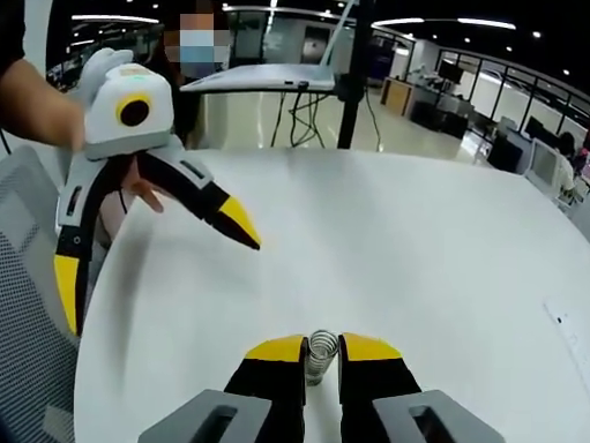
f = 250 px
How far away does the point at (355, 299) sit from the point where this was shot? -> Around 21.9 centimetres
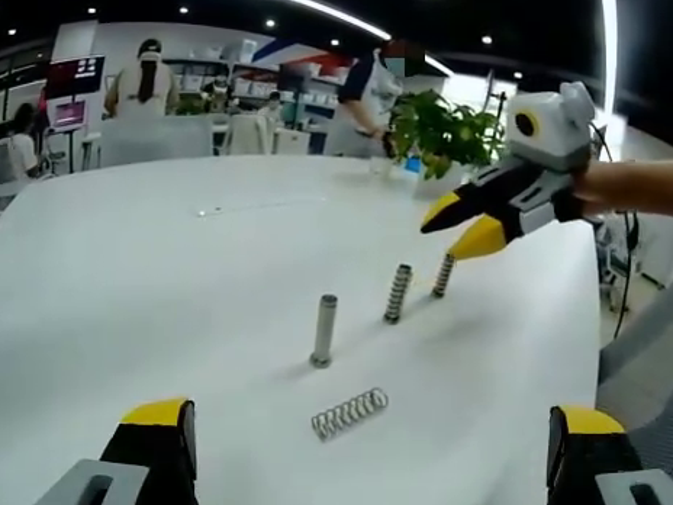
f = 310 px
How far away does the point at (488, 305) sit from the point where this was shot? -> Around 33.5 centimetres
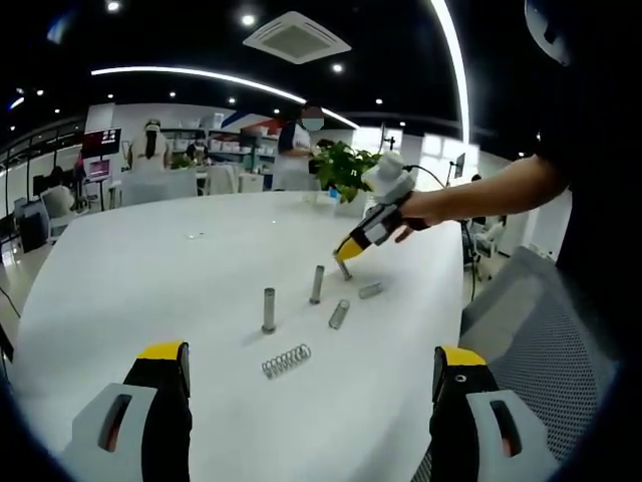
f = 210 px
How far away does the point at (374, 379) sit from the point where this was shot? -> Around 18.5 centimetres
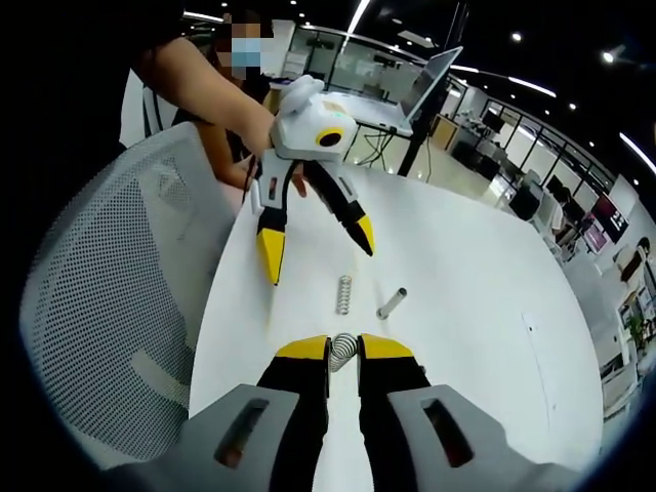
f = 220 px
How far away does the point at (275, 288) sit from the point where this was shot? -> Around 25.8 centimetres
